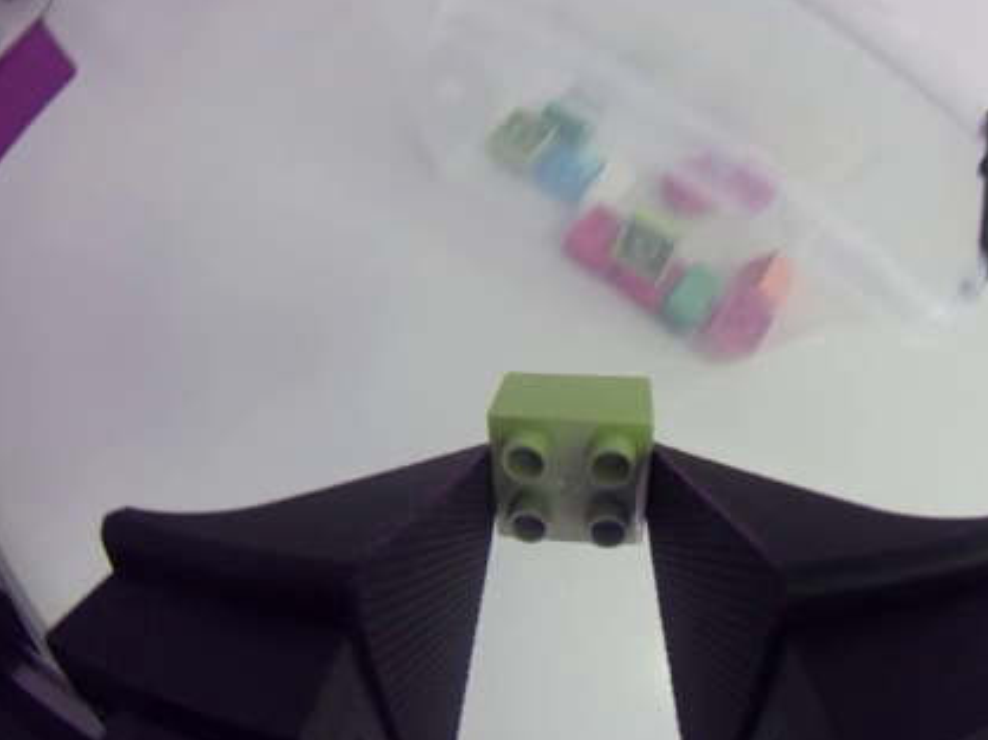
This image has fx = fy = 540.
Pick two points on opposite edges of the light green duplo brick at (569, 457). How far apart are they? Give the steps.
Real span: about 3.3 cm
Edge pixels: (567, 539), (572, 376)
Apparent span = sqrt((572 - 567)^2 + (539 - 376)^2) = 163 px
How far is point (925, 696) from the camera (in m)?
0.027
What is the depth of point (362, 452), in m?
0.268
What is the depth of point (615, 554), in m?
0.272
